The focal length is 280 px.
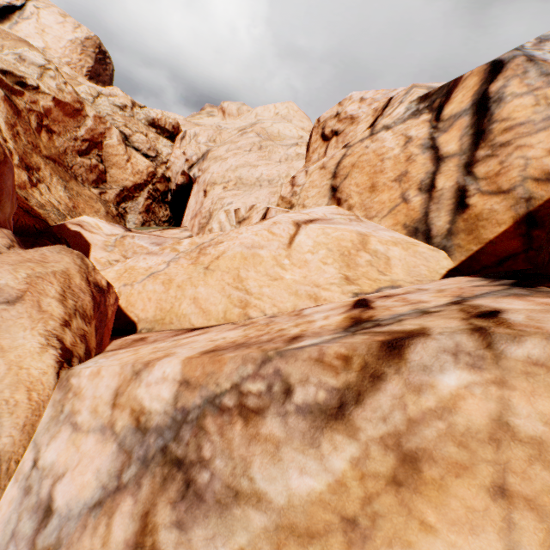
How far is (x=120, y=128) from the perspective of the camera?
22.3m

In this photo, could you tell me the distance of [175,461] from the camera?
2.53 m

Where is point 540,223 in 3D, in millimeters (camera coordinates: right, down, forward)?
(6170, -1206, 6379)

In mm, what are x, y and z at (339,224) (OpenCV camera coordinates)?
(2206, -1732, 9477)

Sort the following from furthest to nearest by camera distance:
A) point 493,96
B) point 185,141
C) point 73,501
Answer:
point 185,141 > point 493,96 > point 73,501

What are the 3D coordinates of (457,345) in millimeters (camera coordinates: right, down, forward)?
(1485, 577, 2236)

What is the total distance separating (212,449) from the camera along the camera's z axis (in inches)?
97.2

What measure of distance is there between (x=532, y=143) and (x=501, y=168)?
0.77m

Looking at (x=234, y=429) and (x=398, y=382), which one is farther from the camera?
(x=234, y=429)

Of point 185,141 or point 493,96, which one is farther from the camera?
point 185,141

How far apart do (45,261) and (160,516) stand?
4865 millimetres

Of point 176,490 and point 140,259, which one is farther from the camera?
point 140,259

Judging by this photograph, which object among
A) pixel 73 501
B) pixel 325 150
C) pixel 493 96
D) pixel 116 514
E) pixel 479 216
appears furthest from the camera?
pixel 325 150

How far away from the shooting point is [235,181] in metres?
16.2

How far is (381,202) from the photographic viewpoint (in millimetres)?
9953

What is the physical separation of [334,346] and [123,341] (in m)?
5.27

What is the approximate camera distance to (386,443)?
2.15 m

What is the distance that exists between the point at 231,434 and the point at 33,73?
78.2 ft

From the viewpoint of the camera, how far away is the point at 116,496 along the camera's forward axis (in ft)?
8.33

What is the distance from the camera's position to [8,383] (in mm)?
3525

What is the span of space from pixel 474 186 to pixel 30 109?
22.3 meters

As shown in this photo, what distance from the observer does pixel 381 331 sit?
2906 mm

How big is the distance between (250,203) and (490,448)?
1407 centimetres
